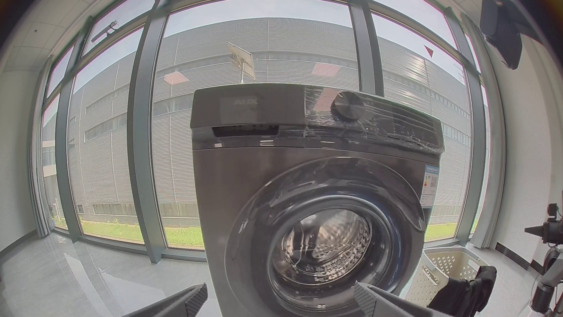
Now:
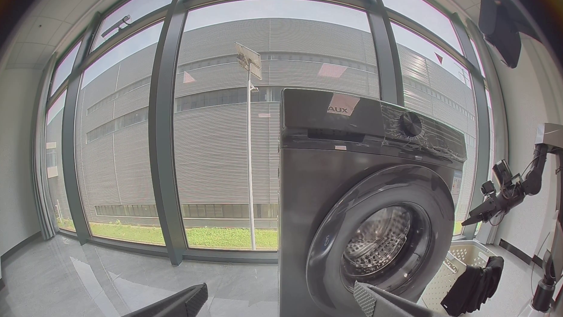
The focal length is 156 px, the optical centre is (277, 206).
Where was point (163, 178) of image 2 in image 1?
[141, 179]
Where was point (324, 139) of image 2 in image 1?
[233, 135]
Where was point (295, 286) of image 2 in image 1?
[228, 289]
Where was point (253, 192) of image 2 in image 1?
hidden
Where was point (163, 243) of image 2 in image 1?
[143, 242]
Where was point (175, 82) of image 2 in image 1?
[154, 86]
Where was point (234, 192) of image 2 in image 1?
hidden
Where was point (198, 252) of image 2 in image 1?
[176, 251]
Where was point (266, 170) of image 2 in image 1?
hidden
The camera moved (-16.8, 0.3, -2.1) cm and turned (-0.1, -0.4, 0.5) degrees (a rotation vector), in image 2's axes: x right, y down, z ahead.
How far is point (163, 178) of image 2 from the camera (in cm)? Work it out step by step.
Match in image 1: (141, 179)
Lens distortion: too large to triangulate
Depth by eye ≈ 83.7 cm
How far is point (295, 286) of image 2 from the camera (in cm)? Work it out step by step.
Match in image 1: (228, 289)
Lens distortion: too large to triangulate
Depth by eye ≈ 38.2 cm
